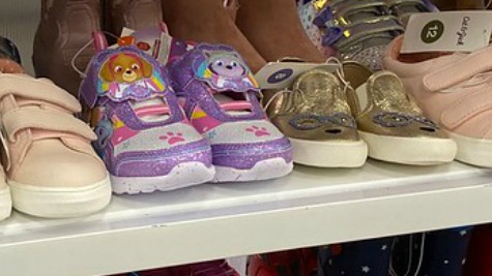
1. Could you tell me how far apart the paw patrol light-up sneaker at (142,124) and the surface at (270,10) really are? I need it in centimetres.
Estimated: 25.0cm.
2. Is it the surface at (270,10) or the surface at (27,121) that's farther from the camera?
The surface at (270,10) is more distant.
3. From the camera, how far is the paw patrol light-up sneaker at (142,124)? I need it in centimetres.
I'd estimate 105.6cm.
4. How far off is the surface at (22,96) from whoever took this picture? I need it in centimetres.
Close to 104.9cm.
5. Estimate the distance between the camera and the surface at (176,150). I need it in centimetres.
About 102.6cm.
